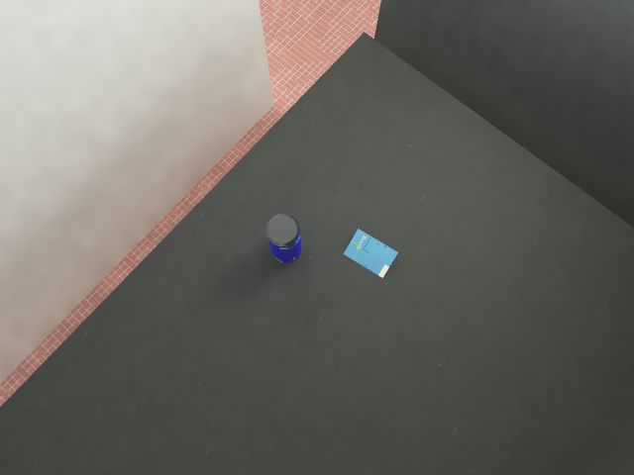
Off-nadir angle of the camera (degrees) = 15
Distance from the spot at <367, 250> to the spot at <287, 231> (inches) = 7.1
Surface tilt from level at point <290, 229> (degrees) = 0
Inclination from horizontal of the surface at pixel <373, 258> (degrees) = 30
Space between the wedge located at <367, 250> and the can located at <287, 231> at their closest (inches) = 3.0
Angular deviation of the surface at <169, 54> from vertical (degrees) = 0
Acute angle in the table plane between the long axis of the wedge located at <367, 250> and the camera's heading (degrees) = 60
